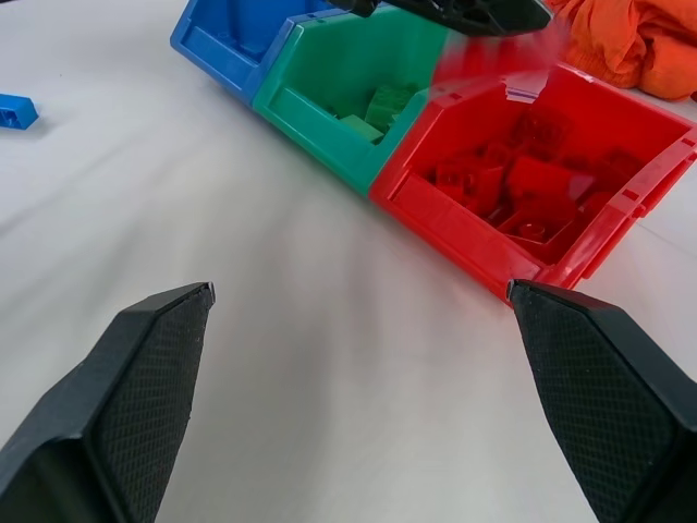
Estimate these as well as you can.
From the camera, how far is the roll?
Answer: I can't see the roll here.
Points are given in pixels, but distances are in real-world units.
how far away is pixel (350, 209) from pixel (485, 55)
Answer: 12.8 cm.
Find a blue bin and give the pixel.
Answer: (235, 33)
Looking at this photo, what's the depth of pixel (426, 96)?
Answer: 23.7 cm.
